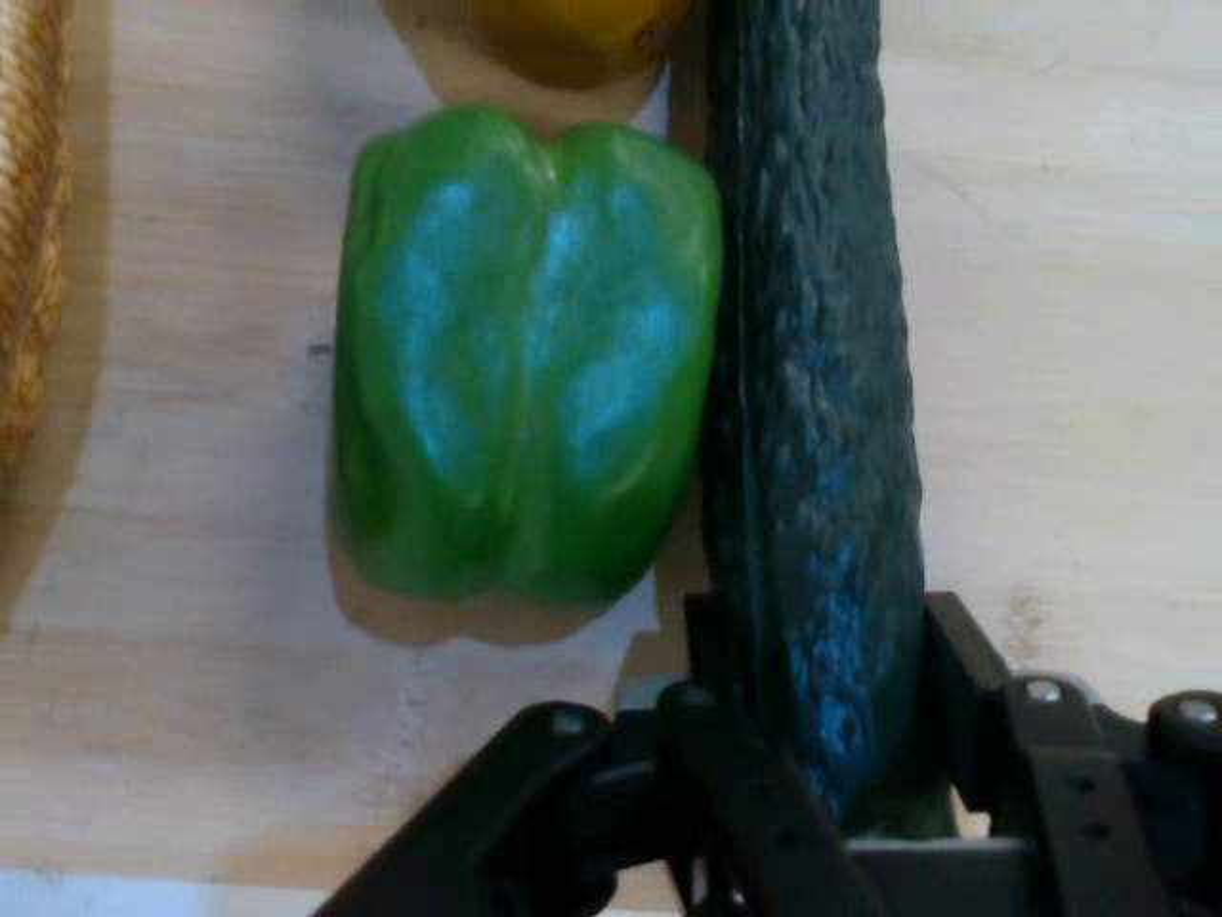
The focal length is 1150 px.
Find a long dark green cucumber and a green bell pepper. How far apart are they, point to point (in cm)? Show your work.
Long dark green cucumber: at (810, 421), depth ≈ 16.9 cm
Green bell pepper: at (518, 352), depth ≈ 17.8 cm
Gap in the image plane ≈ 4.5 cm
Depth gap = 17.8 − 16.9 = 0.9 cm
Distance = √(gap in the image plane² + depth gap²) = √(4.5² + 0.9²) = 4.6 cm
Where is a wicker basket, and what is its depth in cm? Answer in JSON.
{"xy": [25, 230], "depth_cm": 17.5}
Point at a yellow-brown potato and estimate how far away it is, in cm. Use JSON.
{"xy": [564, 37], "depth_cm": 22.0}
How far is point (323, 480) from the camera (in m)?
0.237
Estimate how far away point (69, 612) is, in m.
0.228
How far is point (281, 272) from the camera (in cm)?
24.5
